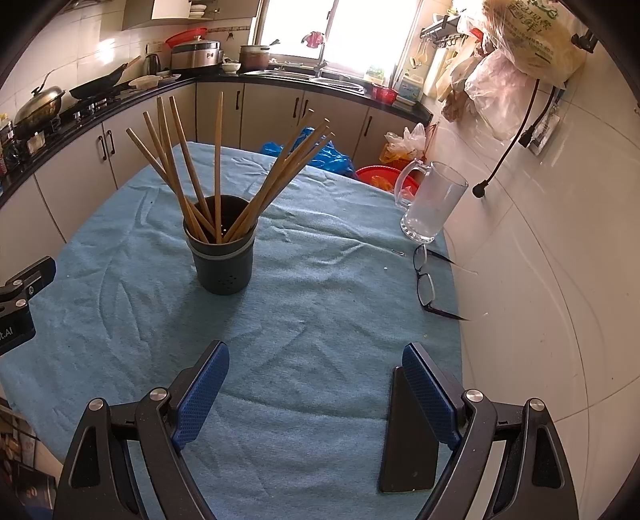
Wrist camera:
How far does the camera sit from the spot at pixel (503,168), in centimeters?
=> ~44.0 centimeters
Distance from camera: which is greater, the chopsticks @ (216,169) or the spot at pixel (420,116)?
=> the spot at pixel (420,116)
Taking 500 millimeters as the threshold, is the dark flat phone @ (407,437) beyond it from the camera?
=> no
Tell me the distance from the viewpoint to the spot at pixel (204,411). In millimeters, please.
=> ~82 millimeters
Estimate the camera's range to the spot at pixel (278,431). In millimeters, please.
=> ~217 millimeters
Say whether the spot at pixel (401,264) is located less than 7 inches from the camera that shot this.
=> no
